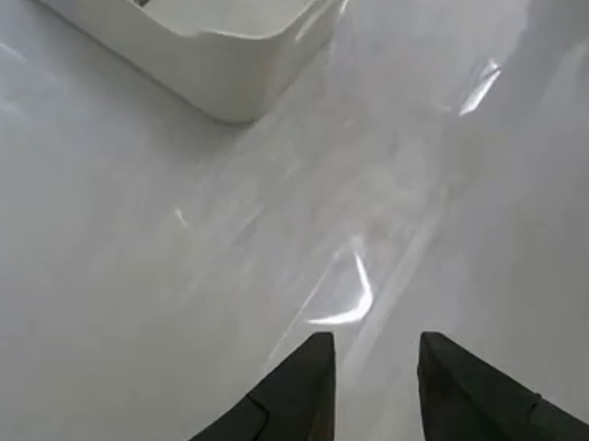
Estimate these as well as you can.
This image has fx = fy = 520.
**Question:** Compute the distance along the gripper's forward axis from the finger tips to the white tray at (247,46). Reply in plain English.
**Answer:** The white tray at (247,46) lies ahead of the gripper tips, along the gripper axis, by 144 mm.

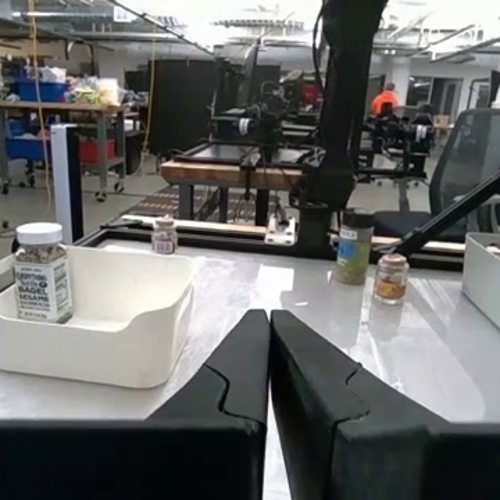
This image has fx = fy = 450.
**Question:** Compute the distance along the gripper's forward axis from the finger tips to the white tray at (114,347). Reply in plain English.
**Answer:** The white tray at (114,347) lies ahead of the gripper tips, along the gripper axis, by 222 mm.

